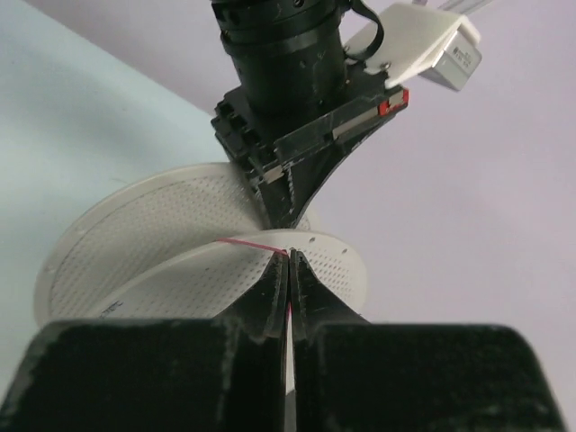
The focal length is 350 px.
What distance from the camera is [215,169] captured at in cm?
19.3

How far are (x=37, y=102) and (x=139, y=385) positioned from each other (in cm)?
55.2

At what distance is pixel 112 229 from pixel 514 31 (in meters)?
0.637

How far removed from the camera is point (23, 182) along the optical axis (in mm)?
402

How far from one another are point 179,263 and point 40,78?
0.457m

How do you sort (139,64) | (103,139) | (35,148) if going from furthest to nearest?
(139,64) → (103,139) → (35,148)

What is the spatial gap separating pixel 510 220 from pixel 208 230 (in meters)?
0.564

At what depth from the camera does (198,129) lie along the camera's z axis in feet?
2.383

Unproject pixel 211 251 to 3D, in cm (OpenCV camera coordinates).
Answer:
(-4.0, 1.7, 17.6)

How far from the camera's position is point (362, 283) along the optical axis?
0.760 feet

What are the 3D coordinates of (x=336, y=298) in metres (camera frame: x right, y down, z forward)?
(0.012, 0.021, 0.093)

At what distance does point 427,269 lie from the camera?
0.643 meters

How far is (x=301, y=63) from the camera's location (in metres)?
0.165

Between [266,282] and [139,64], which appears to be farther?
[139,64]

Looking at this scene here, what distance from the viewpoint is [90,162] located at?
485 millimetres

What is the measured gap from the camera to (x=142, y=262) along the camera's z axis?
7.91 inches

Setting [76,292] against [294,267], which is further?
[76,292]

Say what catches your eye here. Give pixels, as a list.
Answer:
- very thin red cable [247, 243]
